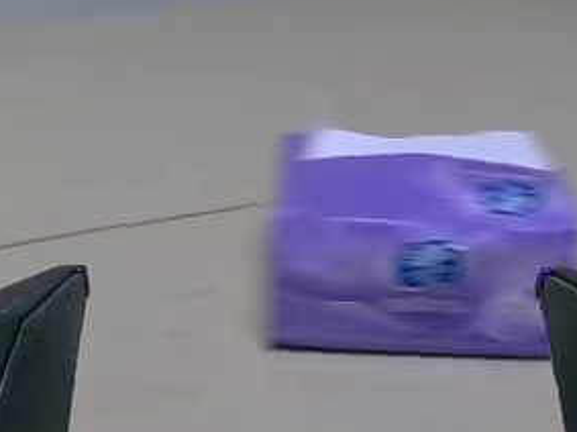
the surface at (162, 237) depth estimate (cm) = 41
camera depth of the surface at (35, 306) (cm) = 10
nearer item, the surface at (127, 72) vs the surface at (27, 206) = surface at (27, 206)
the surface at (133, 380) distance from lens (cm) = 30
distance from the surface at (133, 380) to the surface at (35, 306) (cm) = 21
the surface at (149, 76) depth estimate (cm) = 69
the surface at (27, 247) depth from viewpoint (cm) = 40
